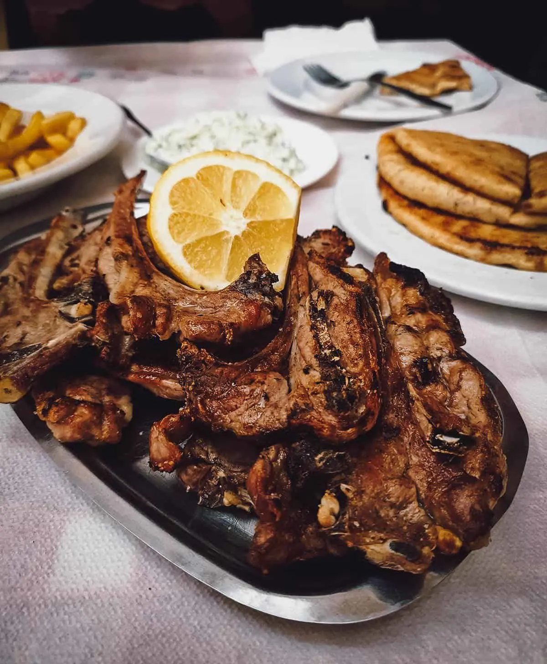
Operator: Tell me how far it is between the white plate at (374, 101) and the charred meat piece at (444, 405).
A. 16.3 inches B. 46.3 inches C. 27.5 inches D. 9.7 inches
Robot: A.
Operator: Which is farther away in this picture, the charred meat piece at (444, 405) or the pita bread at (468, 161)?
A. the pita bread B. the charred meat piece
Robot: A.
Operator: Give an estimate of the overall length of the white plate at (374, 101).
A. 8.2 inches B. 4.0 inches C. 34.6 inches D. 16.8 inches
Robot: A.
